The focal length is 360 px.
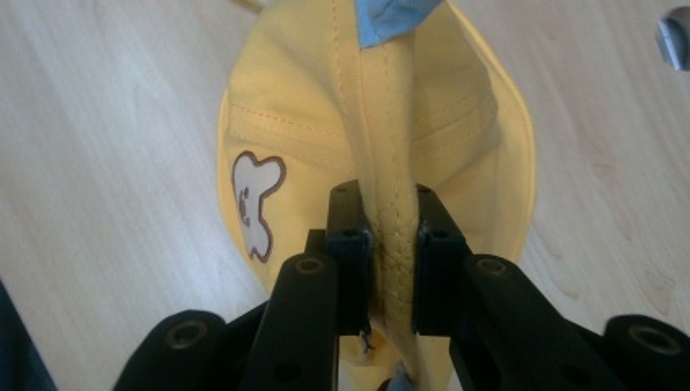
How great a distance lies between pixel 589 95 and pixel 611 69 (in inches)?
1.05

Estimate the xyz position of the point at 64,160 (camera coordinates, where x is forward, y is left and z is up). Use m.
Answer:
(0.227, 0.181, 0.022)

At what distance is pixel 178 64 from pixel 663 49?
36.0 centimetres

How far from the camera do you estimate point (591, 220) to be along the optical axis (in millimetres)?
268

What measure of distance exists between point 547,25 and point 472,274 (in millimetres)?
270

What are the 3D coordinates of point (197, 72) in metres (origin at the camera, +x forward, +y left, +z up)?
(0.236, 0.098, 0.082)

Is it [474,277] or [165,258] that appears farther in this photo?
[165,258]

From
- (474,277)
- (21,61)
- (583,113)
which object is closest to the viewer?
(474,277)

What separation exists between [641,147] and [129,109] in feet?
1.23

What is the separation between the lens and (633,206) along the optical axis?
0.27 metres

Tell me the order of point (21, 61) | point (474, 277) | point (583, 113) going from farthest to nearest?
point (583, 113) → point (21, 61) → point (474, 277)

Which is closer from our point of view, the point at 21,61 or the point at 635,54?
the point at 21,61

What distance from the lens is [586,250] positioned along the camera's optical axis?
26.8cm

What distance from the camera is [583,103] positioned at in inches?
10.45

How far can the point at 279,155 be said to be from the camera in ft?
0.43

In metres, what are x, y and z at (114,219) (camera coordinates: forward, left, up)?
(0.231, 0.151, -0.016)

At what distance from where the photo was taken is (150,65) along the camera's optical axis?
0.23 metres

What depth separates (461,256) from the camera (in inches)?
3.01

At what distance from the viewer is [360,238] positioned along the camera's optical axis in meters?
0.08

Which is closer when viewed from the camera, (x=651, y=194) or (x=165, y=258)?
(x=165, y=258)

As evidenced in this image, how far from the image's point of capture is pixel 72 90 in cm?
22.7

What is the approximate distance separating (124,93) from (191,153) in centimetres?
5.8

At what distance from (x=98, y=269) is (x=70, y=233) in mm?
29
